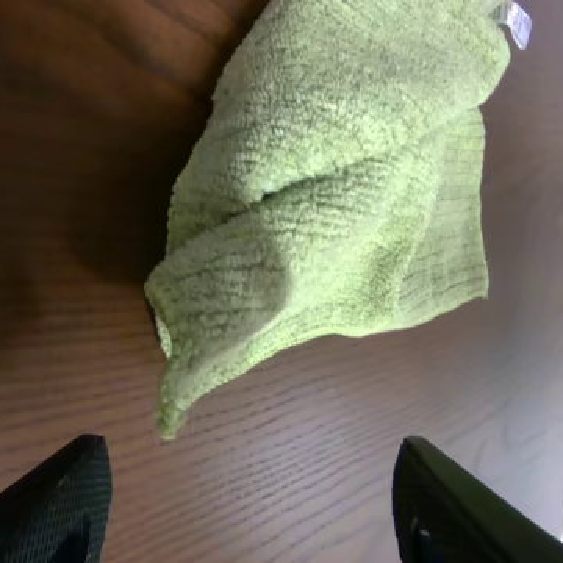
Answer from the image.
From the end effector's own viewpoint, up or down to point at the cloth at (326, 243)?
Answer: Up.
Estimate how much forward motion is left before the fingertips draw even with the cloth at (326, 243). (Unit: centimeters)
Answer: 6 centimeters.
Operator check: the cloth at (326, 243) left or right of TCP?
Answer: Right.
